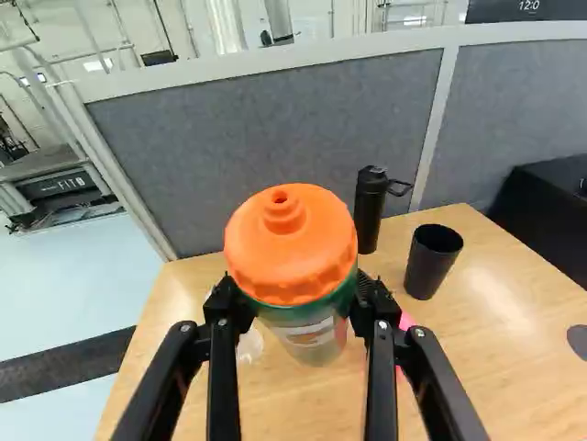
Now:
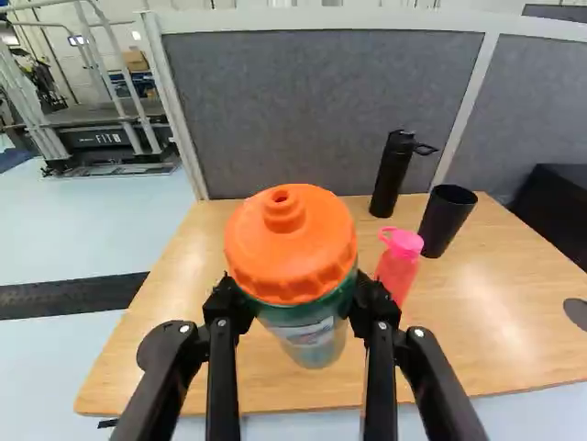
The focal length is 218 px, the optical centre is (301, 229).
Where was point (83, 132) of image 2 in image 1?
[44, 181]
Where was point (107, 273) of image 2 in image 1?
[89, 336]
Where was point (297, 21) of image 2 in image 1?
[237, 68]
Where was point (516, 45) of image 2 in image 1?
[478, 55]
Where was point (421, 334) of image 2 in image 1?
on the gripper
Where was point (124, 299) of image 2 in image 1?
[110, 364]
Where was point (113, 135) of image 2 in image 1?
[76, 179]
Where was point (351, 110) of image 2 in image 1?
[315, 147]
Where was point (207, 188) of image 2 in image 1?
[173, 248]
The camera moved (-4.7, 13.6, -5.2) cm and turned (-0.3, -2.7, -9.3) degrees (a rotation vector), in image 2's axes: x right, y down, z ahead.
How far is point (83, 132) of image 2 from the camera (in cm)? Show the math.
Match in image 1: (44, 181)
Lens distortion: too large to triangulate
Estimated depth ≈ 216.8 cm
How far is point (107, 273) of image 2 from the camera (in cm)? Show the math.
Match in image 1: (89, 336)
Lens distortion: too large to triangulate
Estimated depth ≈ 134.0 cm
